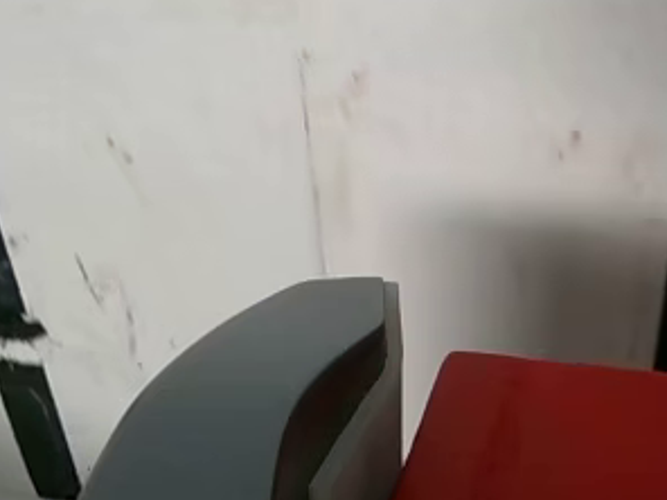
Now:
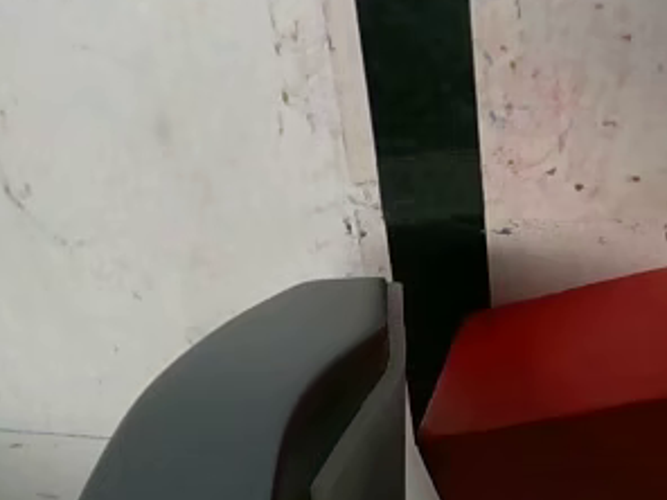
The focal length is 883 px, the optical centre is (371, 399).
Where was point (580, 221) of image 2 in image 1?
out of view
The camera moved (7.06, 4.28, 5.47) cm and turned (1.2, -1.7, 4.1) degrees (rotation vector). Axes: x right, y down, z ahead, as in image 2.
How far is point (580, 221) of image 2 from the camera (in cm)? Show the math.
Same point in image 1: out of view, so can't triangulate
Estimated depth ≈ 14.2 cm
